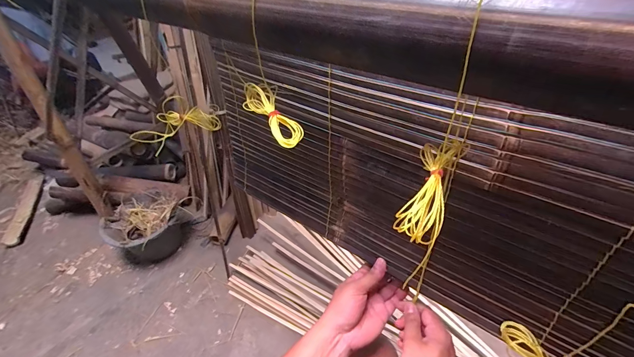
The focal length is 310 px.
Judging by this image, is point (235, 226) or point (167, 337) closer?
point (167, 337)

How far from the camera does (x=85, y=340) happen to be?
0.90m

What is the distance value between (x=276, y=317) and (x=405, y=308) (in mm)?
596

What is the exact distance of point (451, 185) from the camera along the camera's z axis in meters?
0.33

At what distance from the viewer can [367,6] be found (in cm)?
19.8

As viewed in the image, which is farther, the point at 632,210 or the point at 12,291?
the point at 12,291

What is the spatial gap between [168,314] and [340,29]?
1.03 m

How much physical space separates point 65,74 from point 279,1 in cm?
113.6

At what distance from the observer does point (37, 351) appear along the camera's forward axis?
0.88m

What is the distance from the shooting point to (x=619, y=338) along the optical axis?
30.9cm

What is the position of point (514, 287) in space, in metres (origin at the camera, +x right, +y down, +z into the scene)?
(0.238, 0.131, 0.367)

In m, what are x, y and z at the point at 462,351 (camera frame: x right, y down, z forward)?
(0.366, 0.435, 0.767)

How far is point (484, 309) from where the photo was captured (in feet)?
1.31

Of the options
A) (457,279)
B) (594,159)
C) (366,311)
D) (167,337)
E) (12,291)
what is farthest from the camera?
(12,291)

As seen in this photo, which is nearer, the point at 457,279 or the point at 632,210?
the point at 632,210

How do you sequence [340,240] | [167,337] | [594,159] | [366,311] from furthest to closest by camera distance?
[167,337] → [340,240] → [366,311] → [594,159]

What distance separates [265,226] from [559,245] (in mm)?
944

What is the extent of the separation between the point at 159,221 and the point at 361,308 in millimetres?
852

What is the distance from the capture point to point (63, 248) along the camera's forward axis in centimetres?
113.9

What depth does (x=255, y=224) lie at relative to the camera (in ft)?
3.88

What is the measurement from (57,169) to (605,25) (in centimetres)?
180.7

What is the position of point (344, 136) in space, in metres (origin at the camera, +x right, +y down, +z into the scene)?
(0.036, -0.054, 0.399)

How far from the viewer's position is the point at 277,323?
36.42 inches
